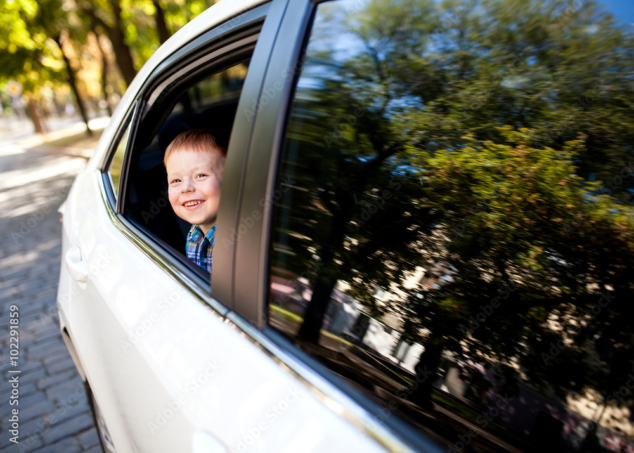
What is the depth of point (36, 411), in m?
2.793
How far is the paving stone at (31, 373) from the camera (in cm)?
318.4
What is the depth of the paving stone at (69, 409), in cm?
277.1
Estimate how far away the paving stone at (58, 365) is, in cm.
330.1
